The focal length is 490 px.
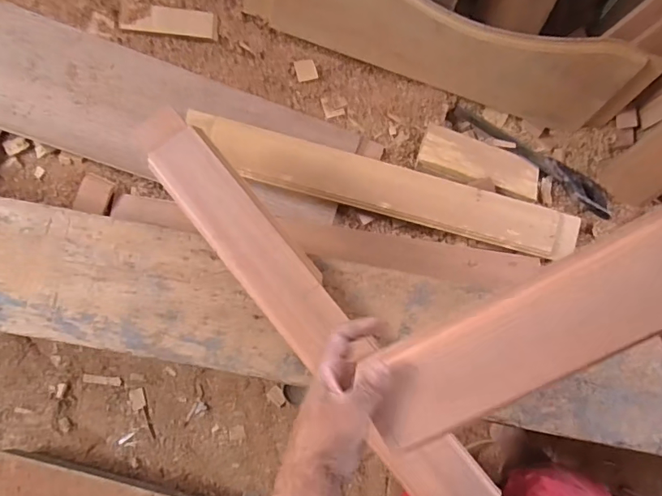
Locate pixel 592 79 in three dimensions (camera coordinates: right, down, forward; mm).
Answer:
(474, -304, 859)

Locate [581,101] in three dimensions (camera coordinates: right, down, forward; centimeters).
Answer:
(48.1, -27.9, 91.1)

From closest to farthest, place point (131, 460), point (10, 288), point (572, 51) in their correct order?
point (10, 288), point (572, 51), point (131, 460)

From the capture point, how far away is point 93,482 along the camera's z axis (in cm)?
116.0

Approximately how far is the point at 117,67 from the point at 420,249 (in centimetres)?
61.3

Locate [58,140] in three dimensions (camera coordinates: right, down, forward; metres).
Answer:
(-0.467, -0.183, 0.884)

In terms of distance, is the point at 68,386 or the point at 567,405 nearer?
the point at 567,405

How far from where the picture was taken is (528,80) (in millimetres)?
889

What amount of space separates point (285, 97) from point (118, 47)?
0.29 metres

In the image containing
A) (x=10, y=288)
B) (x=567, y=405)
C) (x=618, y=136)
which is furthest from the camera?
(x=618, y=136)

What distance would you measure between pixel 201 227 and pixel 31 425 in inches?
41.10

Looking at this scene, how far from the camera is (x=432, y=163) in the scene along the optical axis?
0.90 meters

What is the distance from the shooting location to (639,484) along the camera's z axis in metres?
1.16

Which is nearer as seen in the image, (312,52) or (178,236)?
(178,236)

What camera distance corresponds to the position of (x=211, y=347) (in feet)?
2.17

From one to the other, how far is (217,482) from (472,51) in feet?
3.81

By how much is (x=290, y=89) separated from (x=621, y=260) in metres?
0.70

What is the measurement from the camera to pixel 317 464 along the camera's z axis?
0.39m

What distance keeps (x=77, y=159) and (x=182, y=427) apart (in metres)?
0.75

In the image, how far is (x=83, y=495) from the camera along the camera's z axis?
115.0 cm

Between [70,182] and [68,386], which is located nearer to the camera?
[70,182]

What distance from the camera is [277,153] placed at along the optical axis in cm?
86.0

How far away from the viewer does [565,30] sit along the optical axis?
0.89m
